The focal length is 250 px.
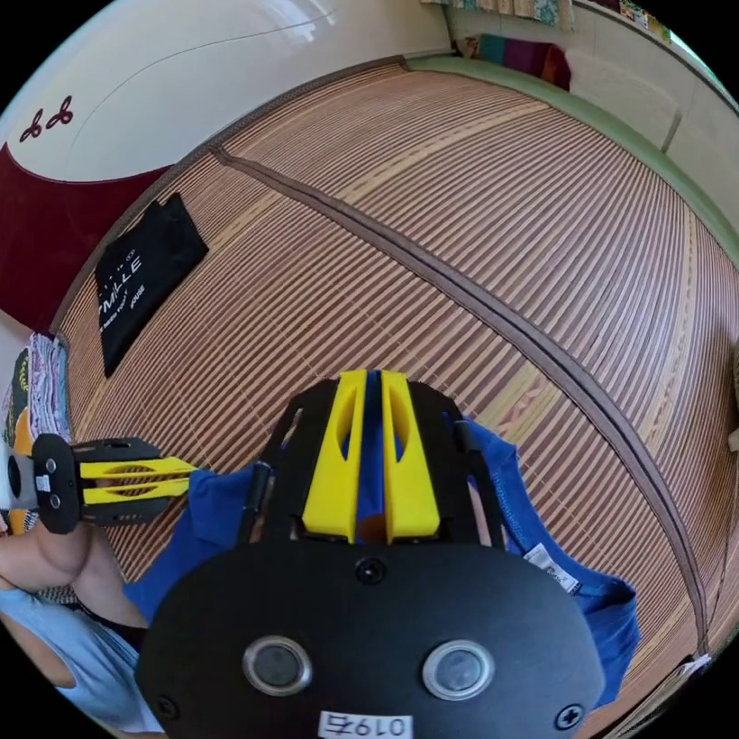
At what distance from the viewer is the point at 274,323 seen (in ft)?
1.189

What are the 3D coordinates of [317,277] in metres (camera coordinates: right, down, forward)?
(-0.080, -0.143, 0.372)

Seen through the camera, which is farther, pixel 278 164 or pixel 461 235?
pixel 278 164

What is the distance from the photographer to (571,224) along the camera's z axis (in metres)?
0.308

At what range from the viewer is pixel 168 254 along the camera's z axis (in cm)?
46.9

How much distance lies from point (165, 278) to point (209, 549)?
1.836ft

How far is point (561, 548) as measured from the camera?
19.1cm

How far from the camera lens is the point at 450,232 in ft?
1.138

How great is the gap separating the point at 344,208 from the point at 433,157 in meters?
0.235

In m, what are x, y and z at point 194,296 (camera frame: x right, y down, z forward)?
(-0.357, -0.152, 0.431)

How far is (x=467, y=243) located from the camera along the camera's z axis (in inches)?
13.20

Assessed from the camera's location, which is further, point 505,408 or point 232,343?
point 232,343

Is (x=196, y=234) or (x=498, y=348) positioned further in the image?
(x=196, y=234)

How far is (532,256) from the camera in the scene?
1.004 feet

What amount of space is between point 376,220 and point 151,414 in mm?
546

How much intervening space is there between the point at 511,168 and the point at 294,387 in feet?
1.899

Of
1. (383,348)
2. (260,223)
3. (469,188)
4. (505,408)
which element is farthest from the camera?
(260,223)

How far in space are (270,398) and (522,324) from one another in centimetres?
34.2

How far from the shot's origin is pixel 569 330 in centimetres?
26.5

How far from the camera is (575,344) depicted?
0.845ft

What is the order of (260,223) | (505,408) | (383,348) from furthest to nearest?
1. (260,223)
2. (383,348)
3. (505,408)

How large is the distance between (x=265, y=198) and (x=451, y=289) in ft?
1.596

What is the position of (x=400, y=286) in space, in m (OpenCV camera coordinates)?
(0.043, -0.115, 0.336)
